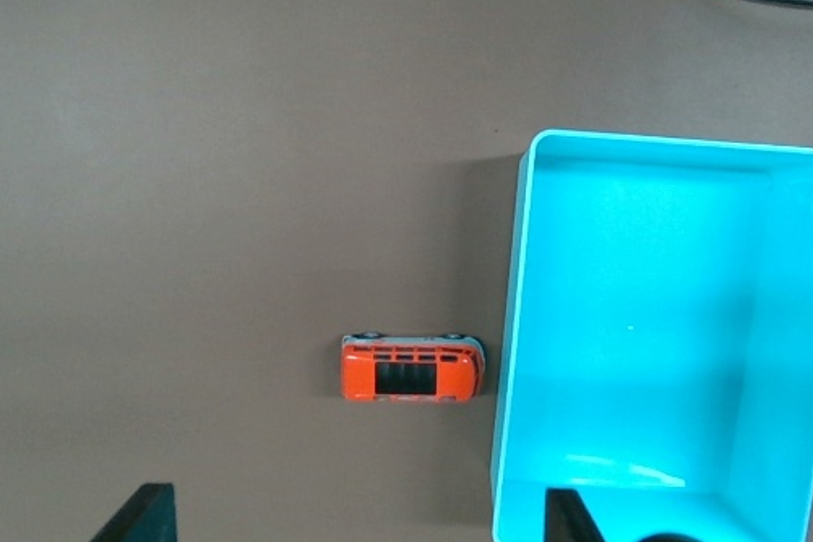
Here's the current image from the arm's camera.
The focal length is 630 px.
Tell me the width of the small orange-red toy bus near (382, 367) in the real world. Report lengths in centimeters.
5.0 cm
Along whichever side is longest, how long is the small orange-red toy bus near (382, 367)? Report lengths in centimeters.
11.8 cm
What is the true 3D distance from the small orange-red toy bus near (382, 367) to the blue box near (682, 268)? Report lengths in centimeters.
27.6 cm
